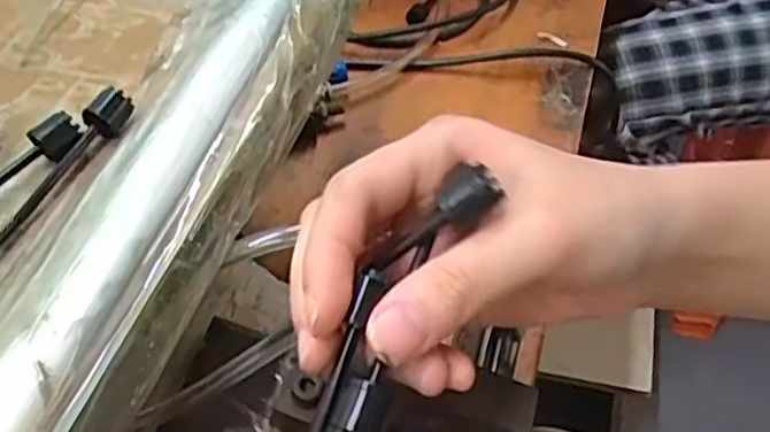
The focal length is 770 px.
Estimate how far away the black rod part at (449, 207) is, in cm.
22.1
